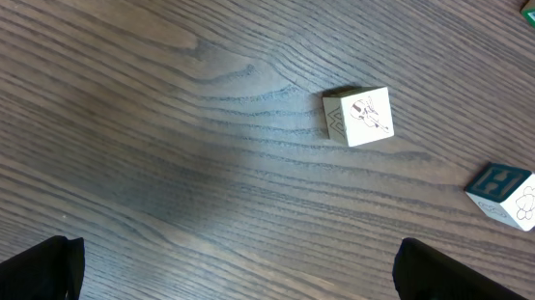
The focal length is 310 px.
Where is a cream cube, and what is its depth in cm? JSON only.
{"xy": [357, 109], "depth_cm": 18.8}
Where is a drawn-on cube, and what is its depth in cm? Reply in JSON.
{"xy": [499, 190], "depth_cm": 21.5}
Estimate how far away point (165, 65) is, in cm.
20.3
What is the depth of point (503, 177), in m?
0.220
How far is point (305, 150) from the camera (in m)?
0.220
